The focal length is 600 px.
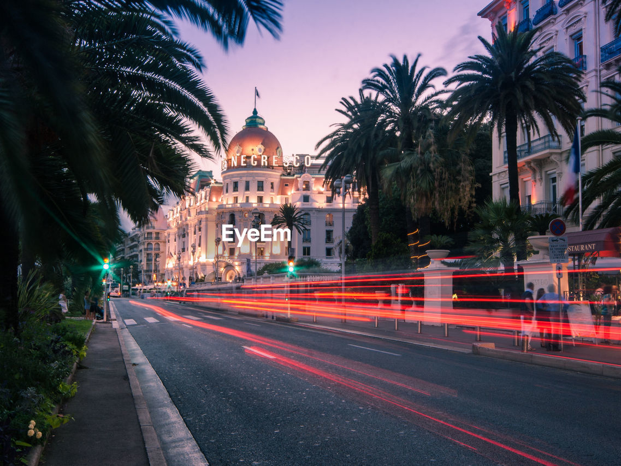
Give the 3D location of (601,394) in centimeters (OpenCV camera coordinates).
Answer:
(490, 272, 1013)

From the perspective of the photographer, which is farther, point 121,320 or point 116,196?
point 121,320

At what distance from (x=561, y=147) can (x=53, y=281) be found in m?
30.2

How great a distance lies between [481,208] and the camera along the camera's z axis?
99.1 feet

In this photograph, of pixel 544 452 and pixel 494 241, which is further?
pixel 494 241

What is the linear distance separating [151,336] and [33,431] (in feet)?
59.9

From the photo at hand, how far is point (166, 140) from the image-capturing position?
12327 millimetres

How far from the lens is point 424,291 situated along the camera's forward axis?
3047 centimetres

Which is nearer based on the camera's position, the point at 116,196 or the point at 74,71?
the point at 74,71

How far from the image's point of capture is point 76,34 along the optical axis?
32.0ft

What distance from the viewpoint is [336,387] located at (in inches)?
414

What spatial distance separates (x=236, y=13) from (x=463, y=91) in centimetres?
2457

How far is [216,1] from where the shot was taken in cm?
518

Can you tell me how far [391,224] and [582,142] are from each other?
35.4 m

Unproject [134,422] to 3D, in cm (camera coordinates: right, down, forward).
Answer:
(-230, 248, 785)

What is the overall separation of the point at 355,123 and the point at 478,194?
2487 cm

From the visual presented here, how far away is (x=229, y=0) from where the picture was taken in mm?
5070

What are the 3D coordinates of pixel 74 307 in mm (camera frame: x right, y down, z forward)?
(-14538, 4601, 36931)

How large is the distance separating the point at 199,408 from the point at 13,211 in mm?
5162

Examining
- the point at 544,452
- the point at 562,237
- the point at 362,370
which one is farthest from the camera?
the point at 562,237

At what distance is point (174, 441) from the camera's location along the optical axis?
7265 millimetres

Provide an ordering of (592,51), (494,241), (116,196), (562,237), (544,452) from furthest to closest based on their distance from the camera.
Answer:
1. (592,51)
2. (494,241)
3. (562,237)
4. (116,196)
5. (544,452)

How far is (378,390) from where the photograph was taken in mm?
10110
